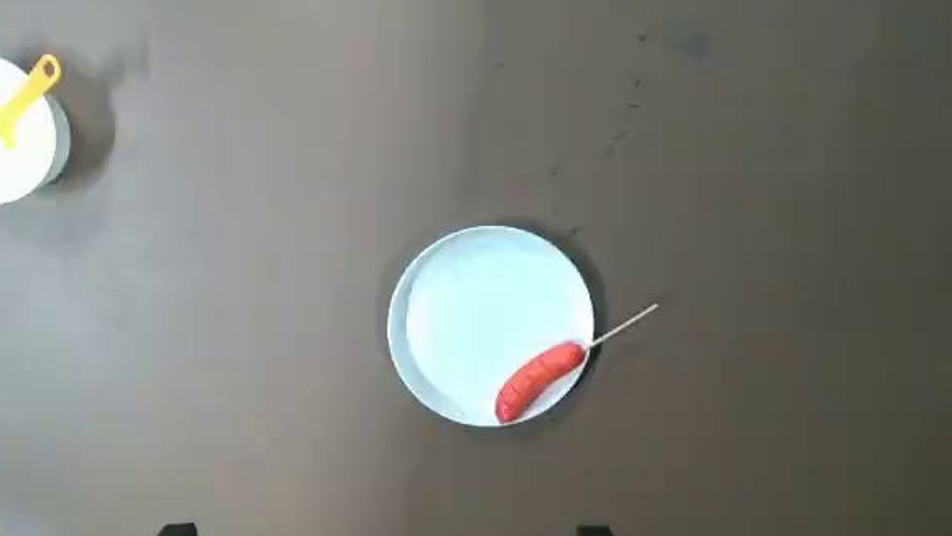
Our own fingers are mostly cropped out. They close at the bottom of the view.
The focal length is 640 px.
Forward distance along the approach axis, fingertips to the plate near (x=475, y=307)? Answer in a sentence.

That'd be 0.428m.

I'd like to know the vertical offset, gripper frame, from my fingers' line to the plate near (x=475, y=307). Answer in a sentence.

Move 0.005m up.

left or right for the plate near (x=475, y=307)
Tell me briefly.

My answer: right.

